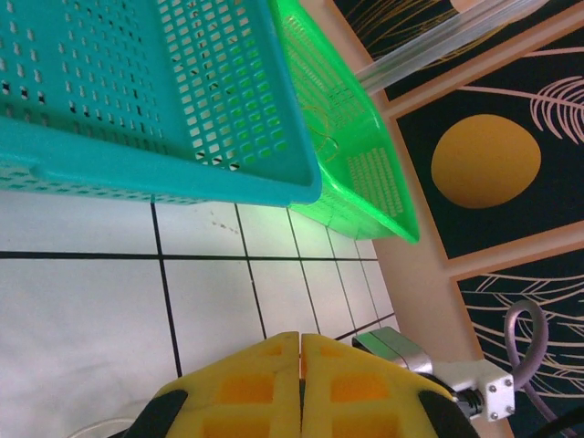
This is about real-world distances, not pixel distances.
distance from the point at (62, 212) to the point at (151, 110)	0.122 metres
the point at (442, 207) depth estimate	0.696 metres
the point at (62, 212) depth	0.207 metres
depth reading for the point at (331, 178)	0.320 metres
